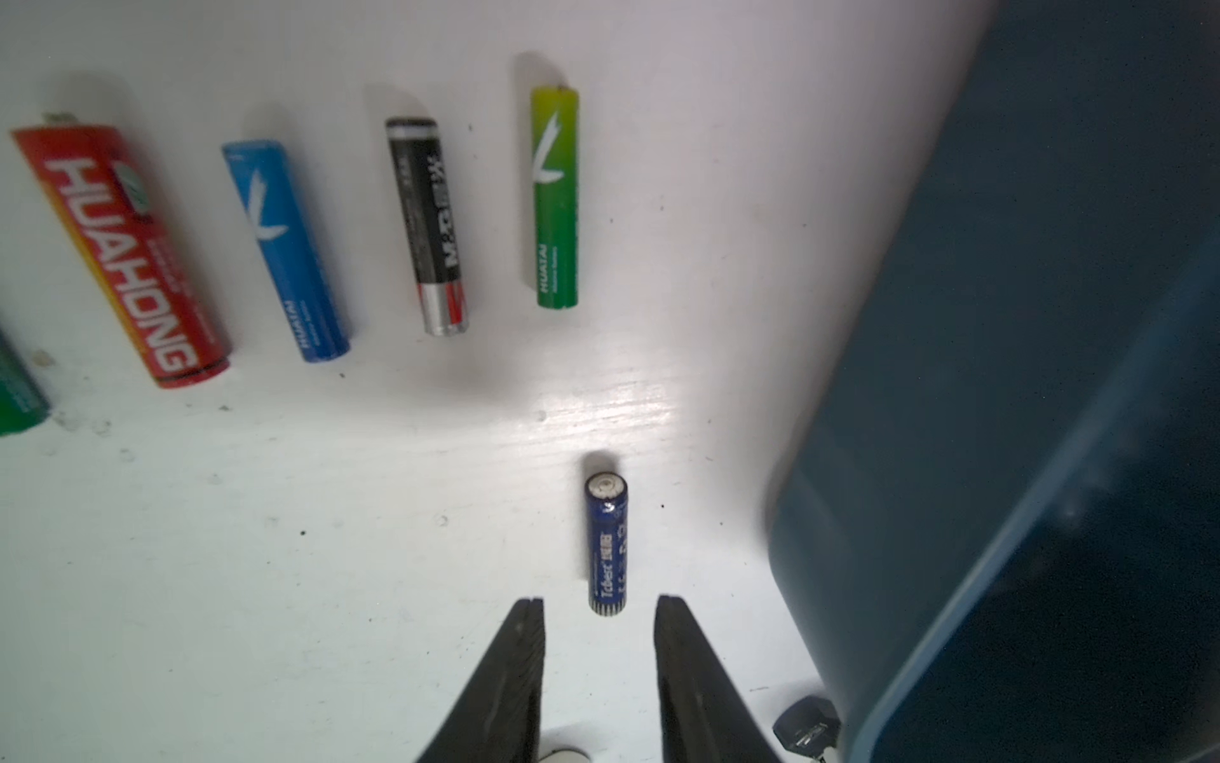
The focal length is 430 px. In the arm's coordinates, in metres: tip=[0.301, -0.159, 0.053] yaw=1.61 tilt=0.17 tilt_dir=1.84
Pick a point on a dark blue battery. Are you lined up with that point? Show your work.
Dark blue battery: pixel (607, 486)
Where the gripper would land: (586, 505)
Offset right in the picture ≈ 0.007 m
Offset up in the picture ≈ 0.005 m
Picture right, in the arm's axes = (cos(yaw), sin(yaw)) = (cos(1.61), sin(1.61)) = (-0.039, 0.999)
Picture up, in the arm's axes = (-sin(yaw), cos(yaw)) = (-0.999, -0.039)
Move = offset right * picture right + offset up * picture up = 0.007 * (-0.039, 0.999) + 0.005 * (-0.999, -0.039) = (-0.005, 0.007) m
New position = tip + move = (0.301, -0.159) + (-0.005, 0.007) = (0.296, -0.152) m
Length of the move = sqrt((-0.005)^2 + 0.007^2) = 0.009 m
Lined up (within 0.02 m)? 0.009 < 0.02, so yes
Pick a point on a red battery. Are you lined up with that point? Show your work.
Red battery: pixel (159, 319)
Where the gripper would land: (586, 505)
Offset right in the picture ≈ -0.087 m
Offset up in the picture ≈ 0.059 m
Picture right, in the arm's axes = (cos(yaw), sin(yaw)) = (cos(1.61), sin(1.61)) = (-0.039, 0.999)
Picture up, in the arm's axes = (-sin(yaw), cos(yaw)) = (-0.999, -0.039)
Move = offset right * picture right + offset up * picture up = -0.087 * (-0.039, 0.999) + 0.059 * (-0.999, -0.039) = (-0.056, -0.089) m
New position = tip + move = (0.301, -0.159) + (-0.056, -0.089) = (0.245, -0.248) m
Length of the move = sqrt((-0.056)^2 + (-0.089)^2) = 0.105 m
Lined up (within 0.02 m)? 0.105 >= 0.02, so no
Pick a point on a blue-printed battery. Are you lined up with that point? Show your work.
Blue-printed battery: pixel (256, 160)
Where the gripper would land: (586, 505)
Offset right in the picture ≈ -0.062 m
Offset up in the picture ≈ 0.087 m
Picture right, in the arm's axes = (cos(yaw), sin(yaw)) = (cos(1.61), sin(1.61)) = (-0.039, 0.999)
Picture up, in the arm's axes = (-sin(yaw), cos(yaw)) = (-0.999, -0.039)
Move = offset right * picture right + offset up * picture up = -0.062 * (-0.039, 0.999) + 0.087 * (-0.999, -0.039) = (-0.084, -0.065) m
New position = tip + move = (0.301, -0.159) + (-0.084, -0.065) = (0.217, -0.224) m
Length of the move = sqrt((-0.084)^2 + (-0.065)^2) = 0.106 m
Lined up (within 0.02 m)? 0.106 >= 0.02, so no
